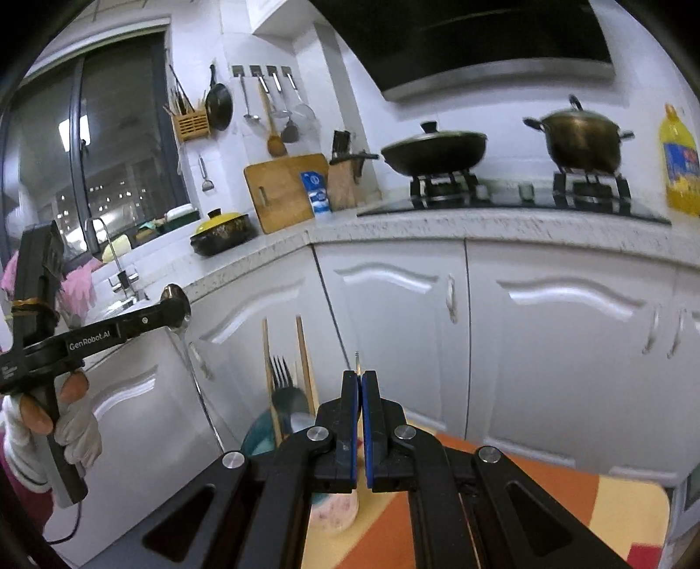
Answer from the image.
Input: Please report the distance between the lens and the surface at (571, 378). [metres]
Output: 0.423 m.
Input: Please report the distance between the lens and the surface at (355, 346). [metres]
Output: 0.898 m.
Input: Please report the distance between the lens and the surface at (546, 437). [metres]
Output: 0.521 m.
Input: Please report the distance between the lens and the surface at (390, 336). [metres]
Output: 0.754 m.
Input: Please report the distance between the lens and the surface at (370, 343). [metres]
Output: 0.830 m.
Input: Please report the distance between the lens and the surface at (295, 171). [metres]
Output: 0.986 m.
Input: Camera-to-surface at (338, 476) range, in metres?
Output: 0.068 m.
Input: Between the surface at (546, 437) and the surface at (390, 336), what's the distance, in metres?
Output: 0.540 m.
